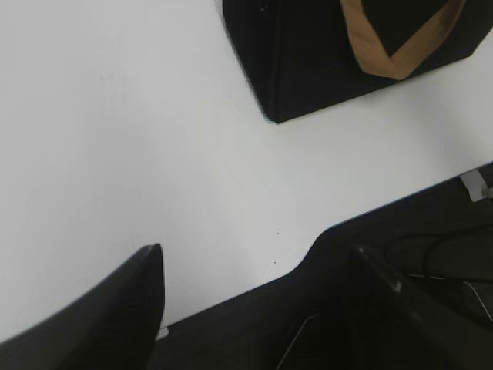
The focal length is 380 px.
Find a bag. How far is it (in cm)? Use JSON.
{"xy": [308, 62], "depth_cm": 34.4}
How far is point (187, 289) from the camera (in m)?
0.353
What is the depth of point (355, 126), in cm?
41.9
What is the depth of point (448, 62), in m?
0.430
